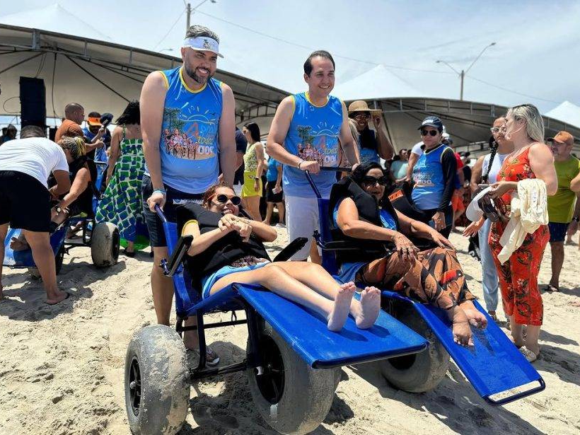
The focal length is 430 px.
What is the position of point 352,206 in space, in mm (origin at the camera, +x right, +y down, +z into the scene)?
(439, -74, 3015)

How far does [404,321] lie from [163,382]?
5.43 feet

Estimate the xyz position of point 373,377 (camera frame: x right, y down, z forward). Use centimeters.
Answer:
(60, 113, 305)

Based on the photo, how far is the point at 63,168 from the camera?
437cm

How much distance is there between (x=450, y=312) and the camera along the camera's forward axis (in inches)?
102

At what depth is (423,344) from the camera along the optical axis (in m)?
1.95

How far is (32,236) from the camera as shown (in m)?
3.94

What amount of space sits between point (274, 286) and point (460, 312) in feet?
3.86

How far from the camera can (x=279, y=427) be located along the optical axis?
2062mm

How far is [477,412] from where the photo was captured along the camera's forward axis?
269 centimetres

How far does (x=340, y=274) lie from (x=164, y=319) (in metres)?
1.30

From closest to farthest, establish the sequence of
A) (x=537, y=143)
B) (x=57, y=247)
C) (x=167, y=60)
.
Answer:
(x=537, y=143)
(x=57, y=247)
(x=167, y=60)

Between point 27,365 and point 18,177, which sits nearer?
point 27,365

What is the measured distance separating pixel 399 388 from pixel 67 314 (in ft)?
9.52

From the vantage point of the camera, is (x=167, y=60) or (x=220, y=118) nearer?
(x=220, y=118)

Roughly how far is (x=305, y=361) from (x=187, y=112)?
5.98ft

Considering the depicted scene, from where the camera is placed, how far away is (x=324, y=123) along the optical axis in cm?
355

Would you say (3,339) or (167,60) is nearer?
(3,339)

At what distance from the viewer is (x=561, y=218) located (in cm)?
532

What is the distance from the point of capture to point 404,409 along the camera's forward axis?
8.68 feet

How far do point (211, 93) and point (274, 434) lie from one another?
216 centimetres

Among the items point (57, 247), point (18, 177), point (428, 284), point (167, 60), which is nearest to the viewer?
point (428, 284)

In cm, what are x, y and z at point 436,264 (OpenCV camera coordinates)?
(96, 31, 280)
